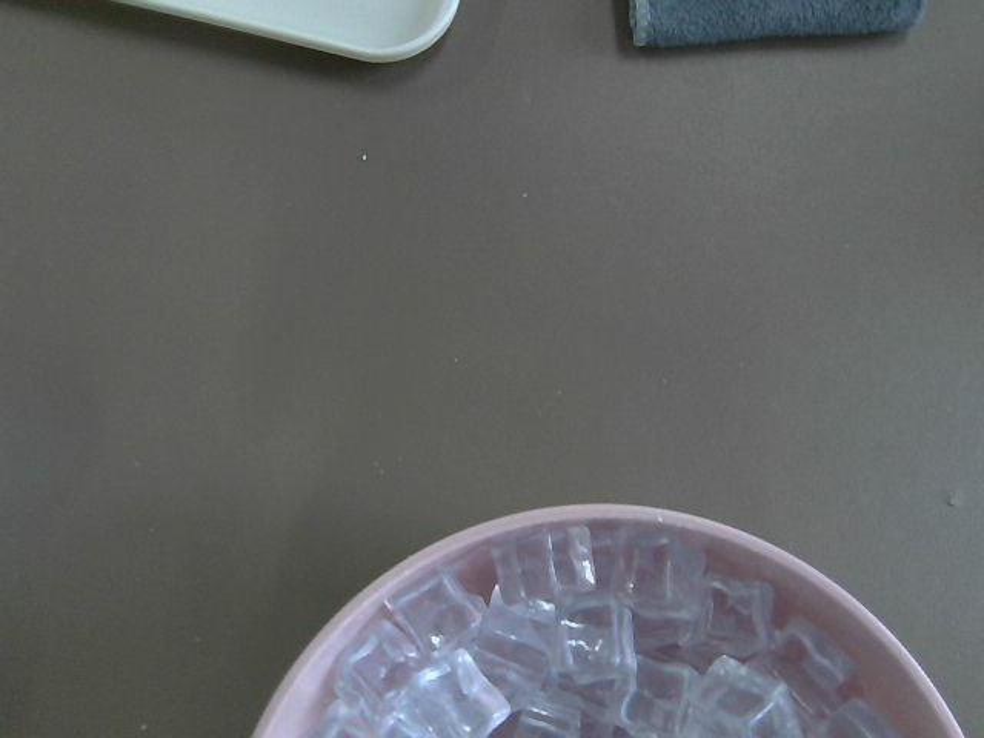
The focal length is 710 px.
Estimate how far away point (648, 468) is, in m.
0.288
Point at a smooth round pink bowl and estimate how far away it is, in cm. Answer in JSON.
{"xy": [894, 683], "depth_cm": 19.3}
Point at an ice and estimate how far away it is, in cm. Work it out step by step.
Pixel: (435, 614)
Edge pixels: (405, 631), (475, 596)
Apparent size = √((475 − 405)² + (631 − 596)²) = 78 px
True size ≈ 2.4 cm
Distance = focal length × true size ÷ apparent size = 710 × 2.4 ÷ 78 = 21.8 cm
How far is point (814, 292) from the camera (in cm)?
29.4
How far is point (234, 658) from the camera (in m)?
0.285
